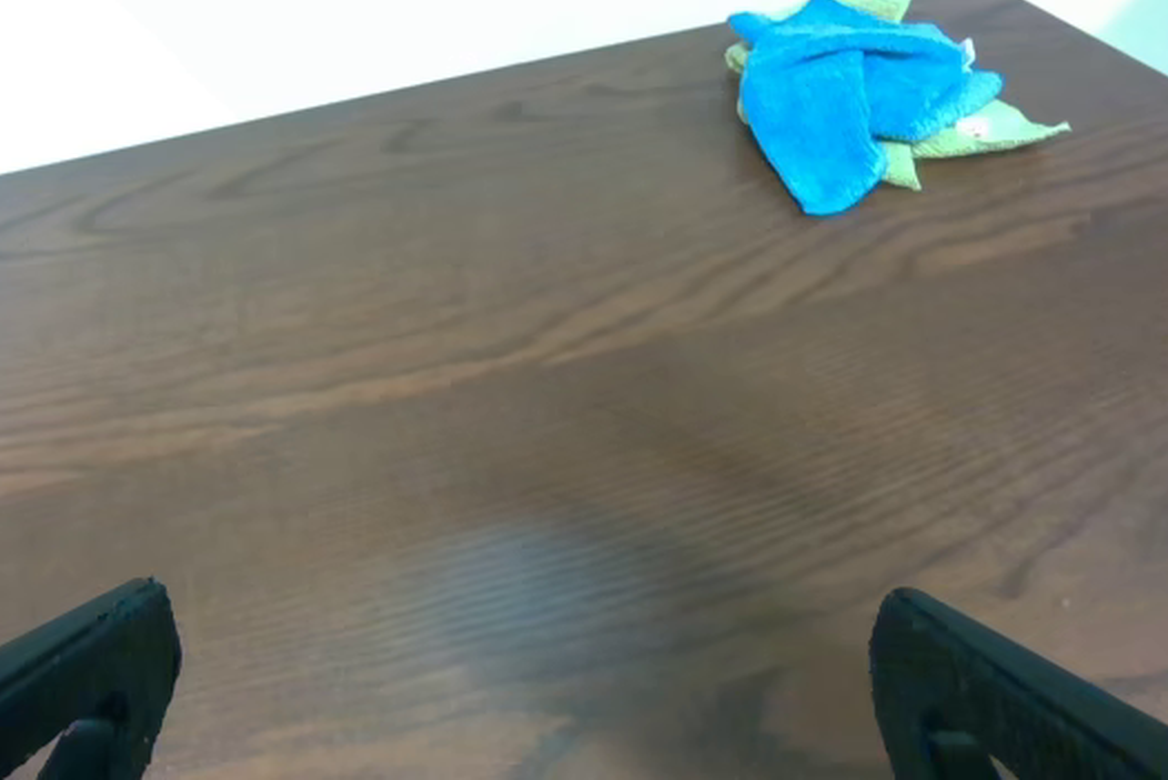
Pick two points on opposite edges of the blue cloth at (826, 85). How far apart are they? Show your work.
True size: about 12.8 cm
Edges: (756, 139), (906, 25)
Apparent size = sqrt((906 - 756)^2 + (139 - 25)^2) = 188 px
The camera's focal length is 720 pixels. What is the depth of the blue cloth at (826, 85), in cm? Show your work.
Distance = focal length * true size / apparent size = 720 * 12.8 / 188 = 49.0 cm
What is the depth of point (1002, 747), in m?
0.07
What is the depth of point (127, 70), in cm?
57.4
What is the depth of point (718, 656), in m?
0.28
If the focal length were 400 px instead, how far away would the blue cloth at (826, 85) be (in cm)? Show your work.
Distance = focal length * true size / apparent size = 400 * 12.8 / 188 = 27.2 cm
